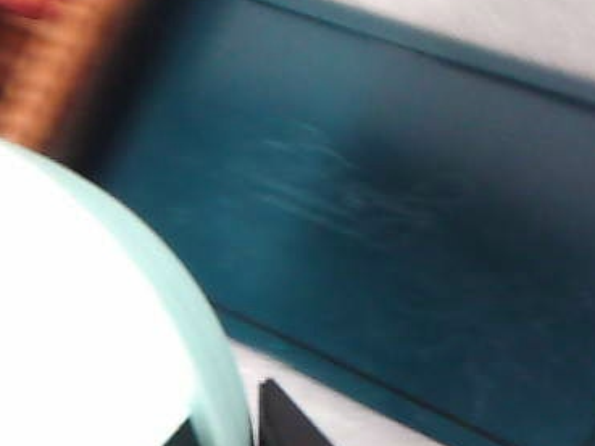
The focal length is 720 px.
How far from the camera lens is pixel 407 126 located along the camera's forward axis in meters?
0.330

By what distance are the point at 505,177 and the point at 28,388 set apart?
0.233m

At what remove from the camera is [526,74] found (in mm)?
323

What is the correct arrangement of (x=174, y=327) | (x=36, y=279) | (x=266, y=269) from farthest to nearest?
(x=266, y=269) > (x=36, y=279) > (x=174, y=327)

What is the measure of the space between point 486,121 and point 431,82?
1.18 inches

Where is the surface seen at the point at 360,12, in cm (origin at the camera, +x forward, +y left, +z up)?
(34.3, -2.9, 9.8)

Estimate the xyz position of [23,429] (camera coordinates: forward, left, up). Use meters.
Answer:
(0.140, 0.054, -0.041)

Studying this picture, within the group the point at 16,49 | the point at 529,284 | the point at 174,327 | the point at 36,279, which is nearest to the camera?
the point at 174,327

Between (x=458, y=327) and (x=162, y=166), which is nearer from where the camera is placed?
(x=458, y=327)

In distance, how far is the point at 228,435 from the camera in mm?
94

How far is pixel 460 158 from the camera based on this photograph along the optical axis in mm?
322

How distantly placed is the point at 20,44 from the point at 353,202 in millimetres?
191

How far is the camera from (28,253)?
12.9 cm

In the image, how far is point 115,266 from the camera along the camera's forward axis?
8.7cm

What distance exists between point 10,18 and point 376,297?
0.234 metres

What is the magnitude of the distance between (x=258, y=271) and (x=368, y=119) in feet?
0.279

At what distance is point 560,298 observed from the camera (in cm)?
30.2

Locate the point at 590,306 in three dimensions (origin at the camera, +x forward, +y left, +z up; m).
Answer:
(0.300, -0.116, -0.034)

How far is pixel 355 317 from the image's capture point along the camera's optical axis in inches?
12.37

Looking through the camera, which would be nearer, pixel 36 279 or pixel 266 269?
pixel 36 279

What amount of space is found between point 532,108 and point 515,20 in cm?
4.4

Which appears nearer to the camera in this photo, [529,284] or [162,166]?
[529,284]

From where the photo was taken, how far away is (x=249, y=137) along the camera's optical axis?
34.2 centimetres
